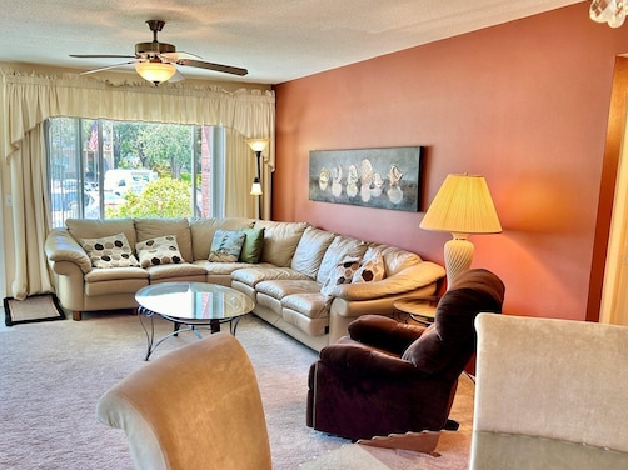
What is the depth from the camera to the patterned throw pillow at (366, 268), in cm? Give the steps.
Edge pixels: (369, 248), (369, 282)
Real size across the line of sight: about 26.2 cm
Size in the image = 282 - 248 = 34 px
Focal length: about 560 px
Depth = focal length * real size / size in the image = 560 * 26.2 / 34 = 431.5 cm
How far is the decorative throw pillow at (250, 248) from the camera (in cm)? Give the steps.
Edge pixels: (254, 227), (250, 263)
Real size across the line of sight: about 37.9 cm
Size in the image = sqrt((254 - 250)^2 + (263 - 227)^2) = 36 px
Depth = focal length * real size / size in the image = 560 * 37.9 / 36 = 589.6 cm
